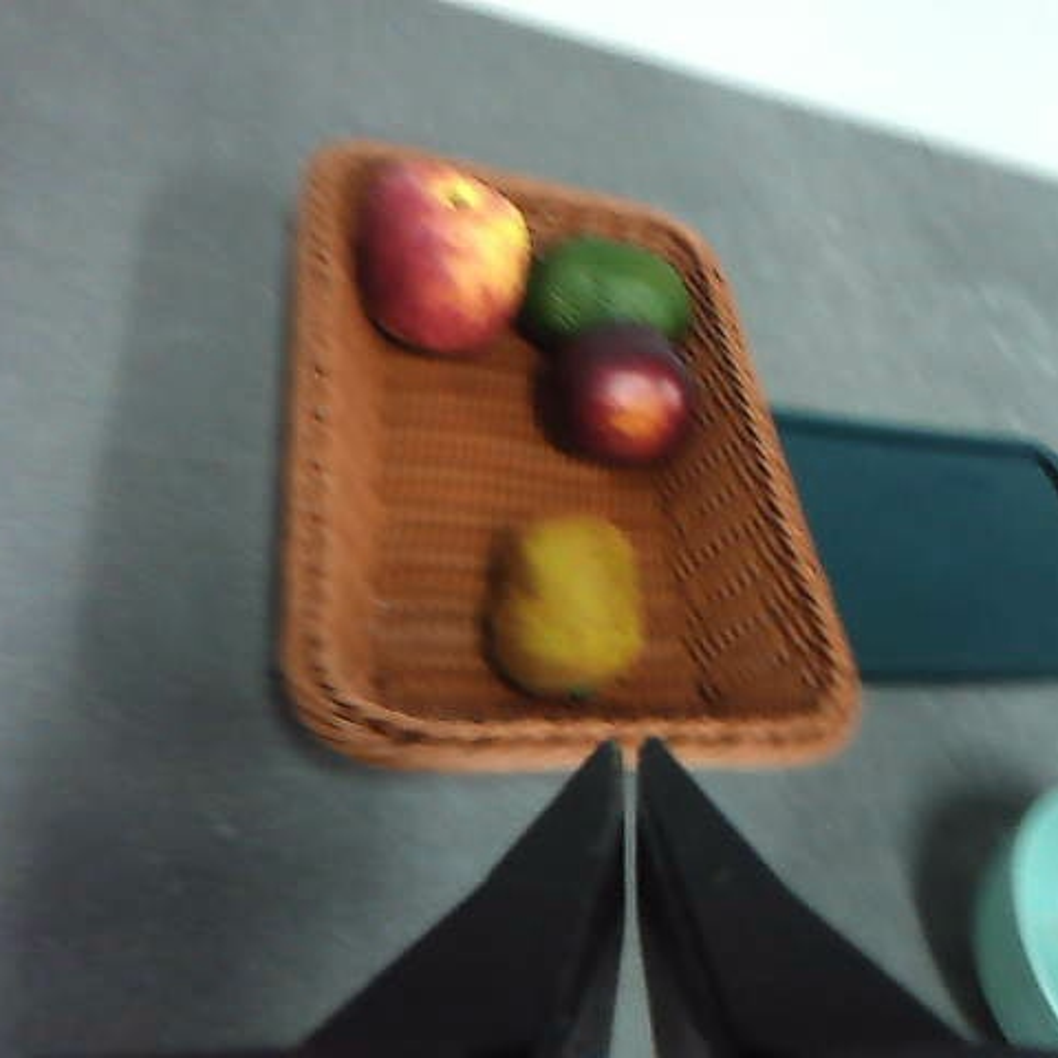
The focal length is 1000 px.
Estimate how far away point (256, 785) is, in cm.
32.0
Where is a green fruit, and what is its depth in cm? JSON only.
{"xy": [594, 281], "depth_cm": 44.5}
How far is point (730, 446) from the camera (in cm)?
43.2
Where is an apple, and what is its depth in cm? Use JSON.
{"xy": [446, 243], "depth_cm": 40.0}
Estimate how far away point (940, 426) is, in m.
0.595
